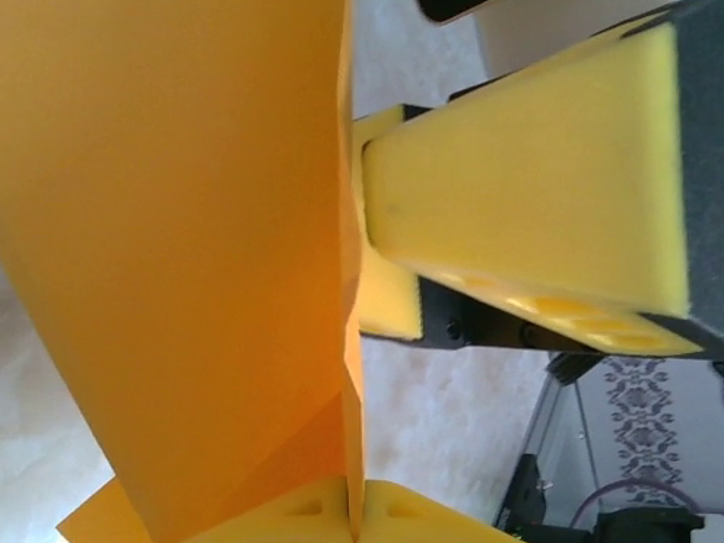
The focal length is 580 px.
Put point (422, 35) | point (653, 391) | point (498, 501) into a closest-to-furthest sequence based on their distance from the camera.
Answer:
point (422, 35) < point (498, 501) < point (653, 391)

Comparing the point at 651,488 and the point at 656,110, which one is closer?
the point at 656,110

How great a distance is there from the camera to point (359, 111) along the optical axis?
1.136ft

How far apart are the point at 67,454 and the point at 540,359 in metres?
0.520

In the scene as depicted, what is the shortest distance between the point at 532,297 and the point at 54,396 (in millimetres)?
155

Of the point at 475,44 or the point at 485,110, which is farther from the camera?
the point at 475,44

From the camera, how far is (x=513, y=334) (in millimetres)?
150

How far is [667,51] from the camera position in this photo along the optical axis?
0.224 ft

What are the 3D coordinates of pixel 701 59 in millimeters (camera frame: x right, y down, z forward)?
(43, -27, 74)

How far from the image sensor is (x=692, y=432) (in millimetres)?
676

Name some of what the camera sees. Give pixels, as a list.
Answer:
- paper (156, 238)

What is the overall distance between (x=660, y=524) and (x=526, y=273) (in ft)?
1.389

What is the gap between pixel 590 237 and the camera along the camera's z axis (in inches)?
2.69

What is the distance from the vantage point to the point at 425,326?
143 millimetres

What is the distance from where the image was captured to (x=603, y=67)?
0.227 feet

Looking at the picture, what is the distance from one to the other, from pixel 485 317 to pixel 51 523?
0.142m

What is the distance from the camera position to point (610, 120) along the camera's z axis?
0.224 feet

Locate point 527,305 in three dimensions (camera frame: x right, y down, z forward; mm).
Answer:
(24, 5, 83)
